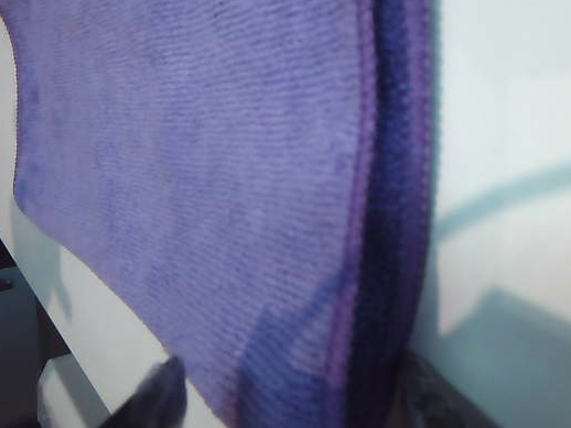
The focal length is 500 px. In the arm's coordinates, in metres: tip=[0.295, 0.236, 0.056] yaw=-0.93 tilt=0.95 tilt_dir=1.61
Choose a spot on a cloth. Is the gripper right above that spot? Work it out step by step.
Cloth: at (222, 56)
Where the gripper would land: (317, 349)
Gap right in the picture ≈ -0.049 m
Gap up in the picture ≈ 0.063 m
Picture right, in the arm's axes = (cos(yaw), sin(yaw)) = (cos(-0.93), sin(-0.93)) = (0.598, -0.802)
Picture up, in the arm's axes = (-sin(yaw), cos(yaw)) = (0.802, 0.598)
Move = gap right × picture right + gap up × picture up = -0.049 × (0.598, -0.802) + 0.063 × (0.802, 0.598) = (0.021, 0.077) m
Goal = tip + move = (0.295, 0.236) + (0.021, 0.077) = (0.316, 0.313) m
Length of the move = √(0.021² + 0.077²) = 0.080 m
Lined up (within 0.02 m)? 0.080 ≥ 0.02, so no
